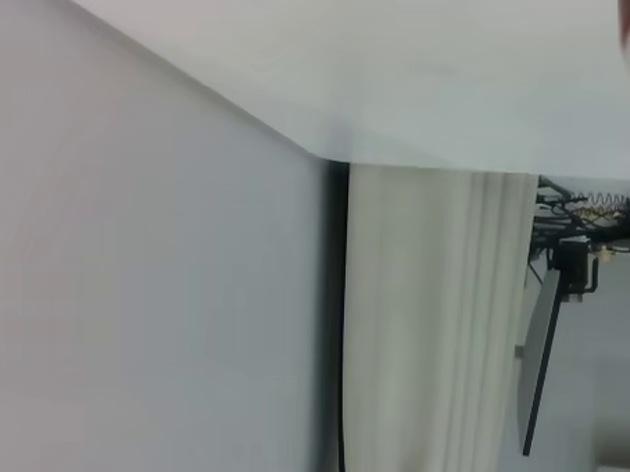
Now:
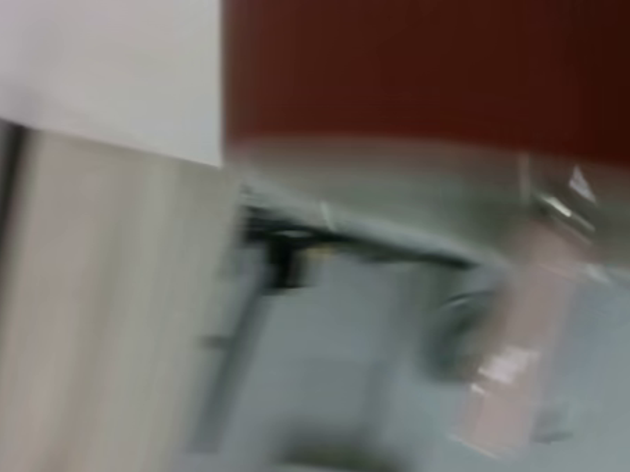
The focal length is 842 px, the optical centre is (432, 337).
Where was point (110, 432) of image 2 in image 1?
[456, 430]
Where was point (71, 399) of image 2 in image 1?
[420, 403]
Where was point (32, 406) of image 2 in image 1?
[390, 412]
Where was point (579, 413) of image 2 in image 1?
out of view
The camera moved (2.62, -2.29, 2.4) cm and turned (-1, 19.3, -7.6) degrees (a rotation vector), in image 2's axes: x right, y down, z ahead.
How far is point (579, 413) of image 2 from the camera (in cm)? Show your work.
Same point in image 1: out of view, so can't triangulate
Estimated depth ≈ 233.6 cm
